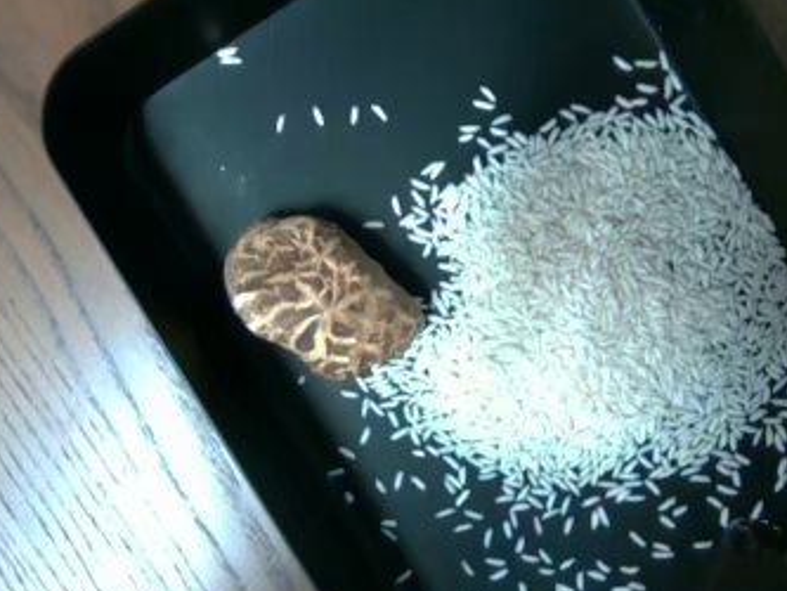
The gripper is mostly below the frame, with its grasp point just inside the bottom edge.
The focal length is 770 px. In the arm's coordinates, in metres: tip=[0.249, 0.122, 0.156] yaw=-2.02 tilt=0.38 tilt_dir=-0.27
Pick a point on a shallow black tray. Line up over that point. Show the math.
Shallow black tray: at (178, 164)
Going straight down, the gripper lands at: (377, 362)
Error right in the image ≈ -0.069 m
Error up in the image ≈ 0.062 m
Image right, in the arm's axes = (cos(yaw), sin(yaw)) = (cos(-2.02), sin(-2.02)) = (-0.434, -0.901)
Image up, in the arm's axes = (-sin(yaw), cos(yaw)) = (0.901, -0.434)
Move = error right * image right + error up * image up = -0.069 * (-0.434, -0.901) + 0.062 * (0.901, -0.434) = (0.086, 0.035) m
New position = tip + move = (0.249, 0.122) + (0.086, 0.035) = (0.335, 0.157) m
Length of the move = sqrt(0.086^2 + 0.035^2) = 0.093 m
Lined up before moving (within 0.02 m)? 0.093 >= 0.02, so no
